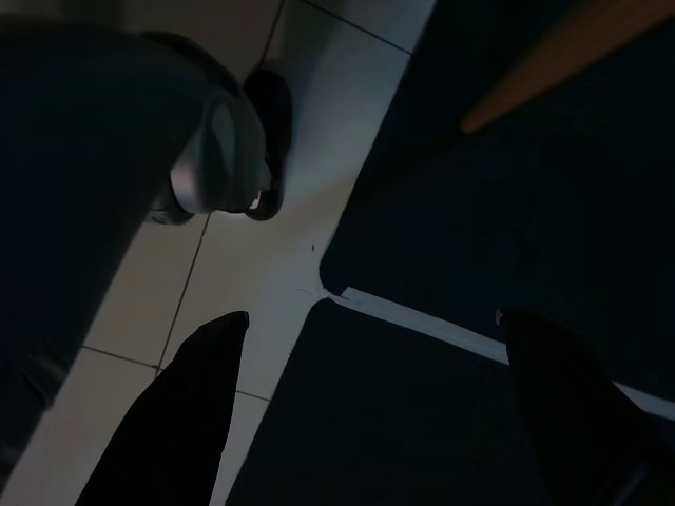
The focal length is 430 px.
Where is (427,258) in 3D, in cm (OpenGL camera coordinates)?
(13.8, -2.3, -65.9)

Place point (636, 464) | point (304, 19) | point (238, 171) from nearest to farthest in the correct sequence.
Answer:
point (636, 464)
point (238, 171)
point (304, 19)

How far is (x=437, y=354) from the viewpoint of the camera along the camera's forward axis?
2.337 feet

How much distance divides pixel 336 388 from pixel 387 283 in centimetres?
20.7

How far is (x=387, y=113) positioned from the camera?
59.4 centimetres

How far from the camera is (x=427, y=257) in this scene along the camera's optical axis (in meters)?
0.659

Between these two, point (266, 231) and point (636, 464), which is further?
point (266, 231)

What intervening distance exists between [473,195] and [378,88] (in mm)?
211

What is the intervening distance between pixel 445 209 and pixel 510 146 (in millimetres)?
129

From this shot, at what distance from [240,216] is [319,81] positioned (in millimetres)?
217

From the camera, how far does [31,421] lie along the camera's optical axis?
0.106 metres

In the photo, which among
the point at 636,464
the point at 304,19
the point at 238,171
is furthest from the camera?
the point at 304,19

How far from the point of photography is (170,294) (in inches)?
25.44

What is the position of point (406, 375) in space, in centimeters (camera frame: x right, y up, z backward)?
(11.6, -22.4, -72.0)

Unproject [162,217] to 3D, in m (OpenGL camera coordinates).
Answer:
(-0.100, 0.015, -0.244)

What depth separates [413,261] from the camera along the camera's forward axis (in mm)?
659

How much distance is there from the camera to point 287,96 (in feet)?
1.874

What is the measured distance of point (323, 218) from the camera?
62.8cm

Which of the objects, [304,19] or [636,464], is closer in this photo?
[636,464]

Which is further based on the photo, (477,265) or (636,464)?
(477,265)

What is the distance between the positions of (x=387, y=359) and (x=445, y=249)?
0.687ft

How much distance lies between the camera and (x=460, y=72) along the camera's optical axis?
0.582 meters

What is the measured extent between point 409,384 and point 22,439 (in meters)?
0.680
